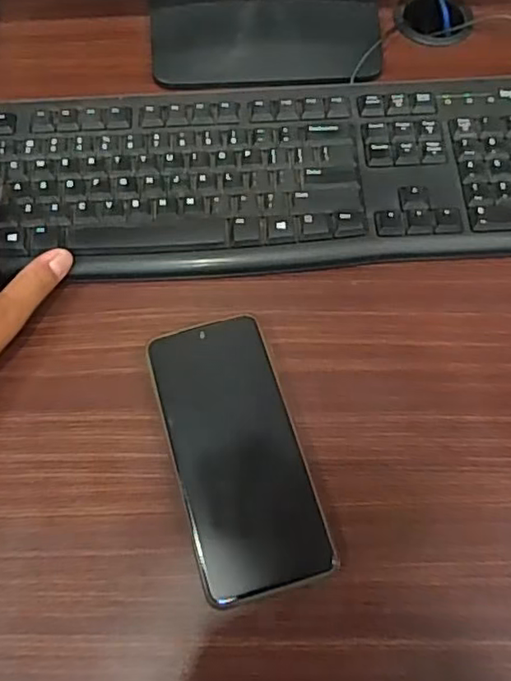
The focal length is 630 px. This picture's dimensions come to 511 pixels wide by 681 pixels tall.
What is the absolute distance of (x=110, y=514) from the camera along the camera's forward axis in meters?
0.375

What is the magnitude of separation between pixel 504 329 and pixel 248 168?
20.6cm

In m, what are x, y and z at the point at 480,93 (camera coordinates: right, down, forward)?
(0.168, -0.187, 0.473)

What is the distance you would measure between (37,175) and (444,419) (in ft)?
1.064

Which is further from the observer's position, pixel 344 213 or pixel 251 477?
pixel 344 213

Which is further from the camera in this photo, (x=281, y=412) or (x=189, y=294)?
(x=189, y=294)

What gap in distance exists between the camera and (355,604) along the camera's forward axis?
362 millimetres

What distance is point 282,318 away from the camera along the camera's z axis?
0.422m

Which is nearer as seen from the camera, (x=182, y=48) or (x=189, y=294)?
(x=189, y=294)

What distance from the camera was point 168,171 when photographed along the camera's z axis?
0.442 metres

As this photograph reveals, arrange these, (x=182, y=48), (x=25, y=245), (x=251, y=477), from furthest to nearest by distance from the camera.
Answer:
(x=182, y=48)
(x=25, y=245)
(x=251, y=477)

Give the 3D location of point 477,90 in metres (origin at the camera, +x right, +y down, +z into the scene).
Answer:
(0.167, -0.190, 0.474)

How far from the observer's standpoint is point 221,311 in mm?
421

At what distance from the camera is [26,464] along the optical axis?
384 millimetres

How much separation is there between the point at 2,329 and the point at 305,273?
0.671 ft

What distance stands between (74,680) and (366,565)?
172mm

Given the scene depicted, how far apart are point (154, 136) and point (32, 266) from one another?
136 mm

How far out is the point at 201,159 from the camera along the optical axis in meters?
0.446

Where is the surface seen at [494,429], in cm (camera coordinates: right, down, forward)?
(14.7, 5.4, 39.9)

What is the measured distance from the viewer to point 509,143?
0.454 meters

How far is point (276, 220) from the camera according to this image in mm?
429

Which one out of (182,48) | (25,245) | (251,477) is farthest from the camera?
(182,48)

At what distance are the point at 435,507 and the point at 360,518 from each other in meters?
0.045
